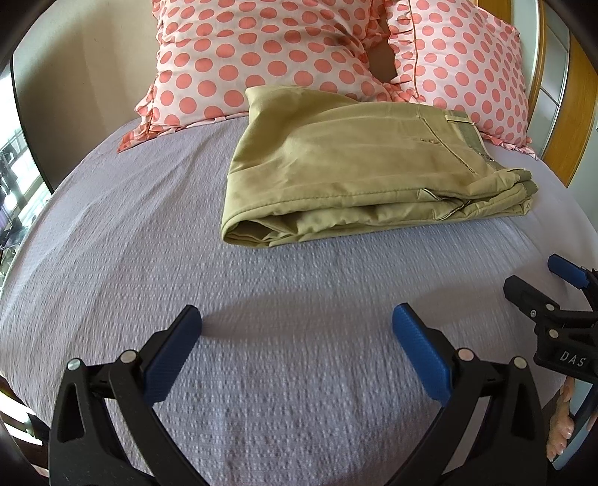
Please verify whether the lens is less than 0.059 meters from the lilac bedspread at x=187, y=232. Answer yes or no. No
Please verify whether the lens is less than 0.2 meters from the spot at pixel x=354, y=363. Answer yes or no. Yes
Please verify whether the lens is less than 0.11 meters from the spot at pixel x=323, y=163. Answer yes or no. No
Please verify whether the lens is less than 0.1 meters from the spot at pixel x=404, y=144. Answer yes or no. No
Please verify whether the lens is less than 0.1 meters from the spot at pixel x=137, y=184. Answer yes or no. No
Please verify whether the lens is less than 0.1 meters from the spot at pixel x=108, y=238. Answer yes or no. No
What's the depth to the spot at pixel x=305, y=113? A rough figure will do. 0.23 meters
